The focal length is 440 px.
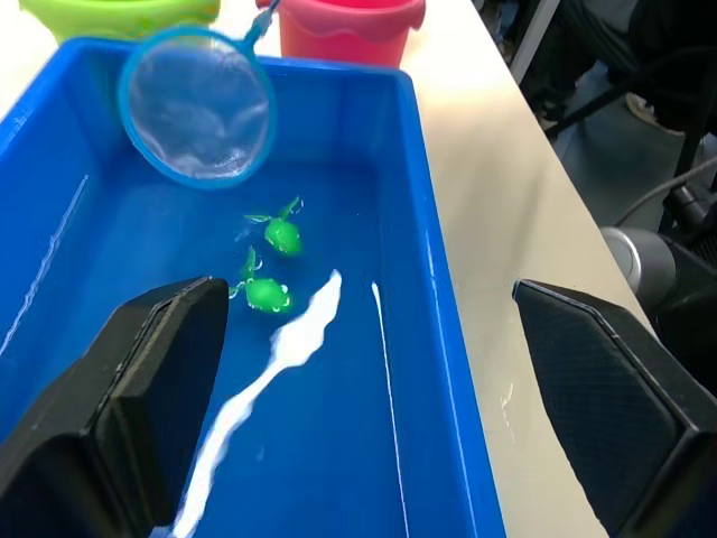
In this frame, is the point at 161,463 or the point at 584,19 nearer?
the point at 161,463

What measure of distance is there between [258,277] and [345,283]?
0.04m

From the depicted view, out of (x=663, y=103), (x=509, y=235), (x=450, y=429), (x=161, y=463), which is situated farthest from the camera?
(x=663, y=103)

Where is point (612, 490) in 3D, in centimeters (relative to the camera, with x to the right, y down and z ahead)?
(3.8, 3.2, 6.5)

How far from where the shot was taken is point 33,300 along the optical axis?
0.18 m

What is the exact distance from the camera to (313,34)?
256 mm

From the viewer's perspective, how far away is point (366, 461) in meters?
0.17

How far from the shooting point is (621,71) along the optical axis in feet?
3.47

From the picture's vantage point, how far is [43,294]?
0.18m

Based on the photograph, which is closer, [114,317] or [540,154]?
[114,317]

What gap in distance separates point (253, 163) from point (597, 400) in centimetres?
17.5

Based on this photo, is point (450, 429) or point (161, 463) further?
point (450, 429)

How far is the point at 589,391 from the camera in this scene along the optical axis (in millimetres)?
70

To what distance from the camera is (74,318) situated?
0.19 metres

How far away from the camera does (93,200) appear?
219mm

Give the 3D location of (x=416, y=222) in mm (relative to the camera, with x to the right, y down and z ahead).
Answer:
(23, -21, 176)

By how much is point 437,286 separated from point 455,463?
0.06 metres

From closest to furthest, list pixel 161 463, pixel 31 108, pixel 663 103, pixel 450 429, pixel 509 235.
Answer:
pixel 161 463, pixel 450 429, pixel 31 108, pixel 509 235, pixel 663 103

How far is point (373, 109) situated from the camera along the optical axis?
0.24 metres

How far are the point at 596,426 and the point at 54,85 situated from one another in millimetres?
240

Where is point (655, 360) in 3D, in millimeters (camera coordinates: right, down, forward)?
(43, 12, 63)

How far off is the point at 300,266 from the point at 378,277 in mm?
38

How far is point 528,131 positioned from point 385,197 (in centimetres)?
19.4
